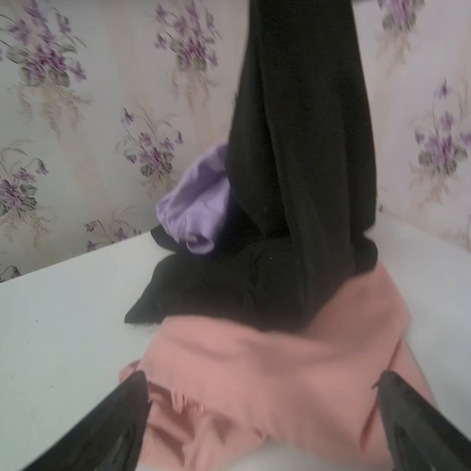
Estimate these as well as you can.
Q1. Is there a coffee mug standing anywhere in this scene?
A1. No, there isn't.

Q2. my fingertips and the black cloth seen at (302, 123), less than 20 cm apart? Write 1 for yes and 0 for no.
A2. 1

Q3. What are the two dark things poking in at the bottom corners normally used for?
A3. Gripping and picking things up

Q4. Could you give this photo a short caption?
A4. Crumpled fabrics by floral wallpaper

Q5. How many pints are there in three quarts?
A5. Three quarts is equal to six pints.

